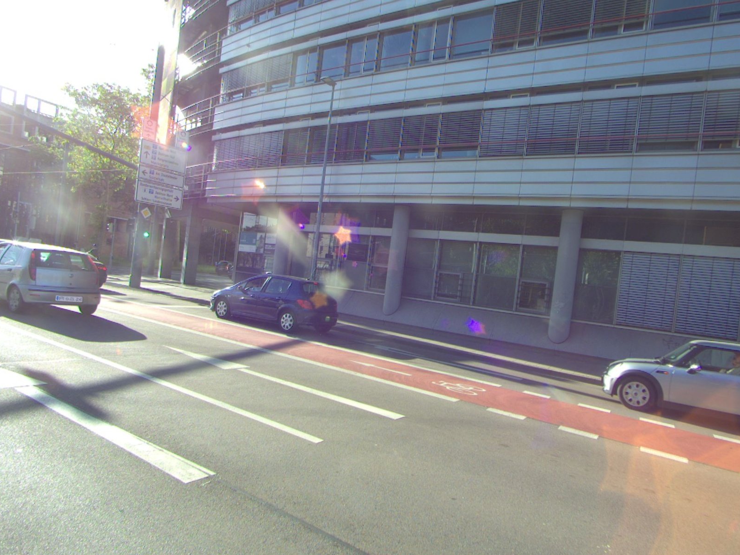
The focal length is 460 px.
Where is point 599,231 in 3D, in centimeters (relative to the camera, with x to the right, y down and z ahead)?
(710, -139, 1388)

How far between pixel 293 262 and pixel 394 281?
19.9ft

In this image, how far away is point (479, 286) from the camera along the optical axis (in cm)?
1585

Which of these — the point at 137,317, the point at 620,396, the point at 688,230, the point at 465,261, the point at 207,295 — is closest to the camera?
the point at 620,396

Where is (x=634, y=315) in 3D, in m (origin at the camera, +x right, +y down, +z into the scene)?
(7.77, 1.08, 13.08)

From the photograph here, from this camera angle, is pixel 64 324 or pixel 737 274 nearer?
pixel 64 324

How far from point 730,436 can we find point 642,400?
1.33 metres

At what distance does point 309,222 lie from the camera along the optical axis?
20381 millimetres

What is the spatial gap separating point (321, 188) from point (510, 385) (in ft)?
37.5

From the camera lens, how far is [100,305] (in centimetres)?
1040

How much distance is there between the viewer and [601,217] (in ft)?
45.7

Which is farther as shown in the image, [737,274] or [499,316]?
[499,316]

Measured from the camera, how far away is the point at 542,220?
14794mm

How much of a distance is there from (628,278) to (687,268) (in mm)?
1484

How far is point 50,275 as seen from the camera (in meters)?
9.64

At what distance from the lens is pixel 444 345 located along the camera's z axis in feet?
43.2

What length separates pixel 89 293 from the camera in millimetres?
10187

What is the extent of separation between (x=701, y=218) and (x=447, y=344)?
795cm

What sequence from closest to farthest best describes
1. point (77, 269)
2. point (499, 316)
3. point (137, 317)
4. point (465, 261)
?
1. point (77, 269)
2. point (137, 317)
3. point (499, 316)
4. point (465, 261)

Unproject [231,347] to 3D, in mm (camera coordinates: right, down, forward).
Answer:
(-2768, 1339, 9203)

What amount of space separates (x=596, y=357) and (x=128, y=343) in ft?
38.6

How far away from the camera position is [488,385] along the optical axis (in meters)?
8.49

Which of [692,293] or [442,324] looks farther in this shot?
[442,324]
